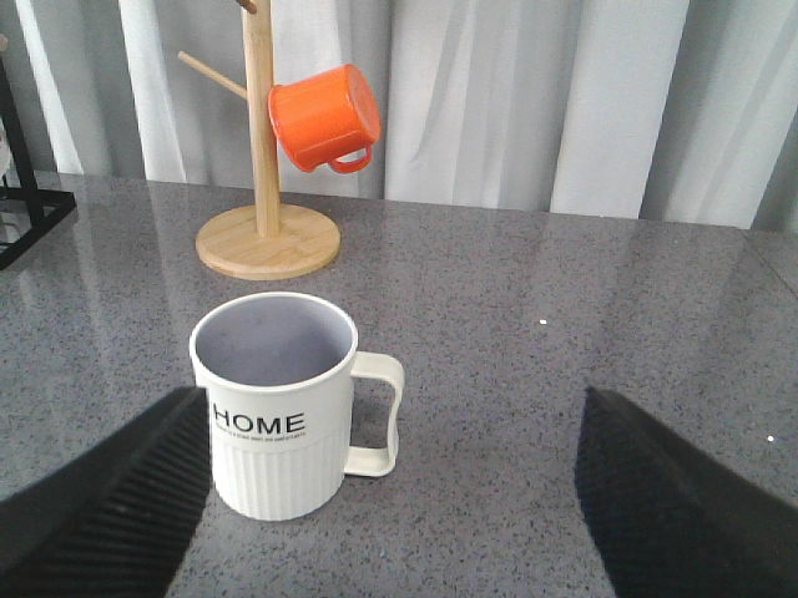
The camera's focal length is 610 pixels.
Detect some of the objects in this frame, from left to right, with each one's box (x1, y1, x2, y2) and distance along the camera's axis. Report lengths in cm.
white curtain: [0, 0, 798, 230], 63.0 cm
black metal rack: [0, 56, 76, 270], 60.1 cm
wooden mug tree: [181, 0, 340, 280], 57.4 cm
white mug: [190, 293, 404, 521], 37.0 cm
orange mug: [268, 64, 382, 173], 49.5 cm

